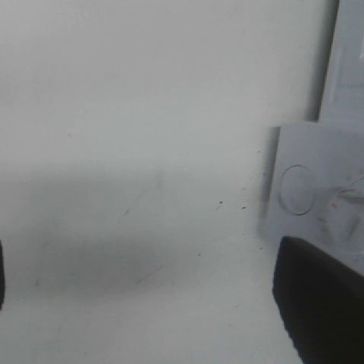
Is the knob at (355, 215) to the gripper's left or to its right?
right

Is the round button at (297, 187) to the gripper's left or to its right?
right

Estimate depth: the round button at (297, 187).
roughly 0.284 m

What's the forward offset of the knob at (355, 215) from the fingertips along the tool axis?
roughly 0.088 m

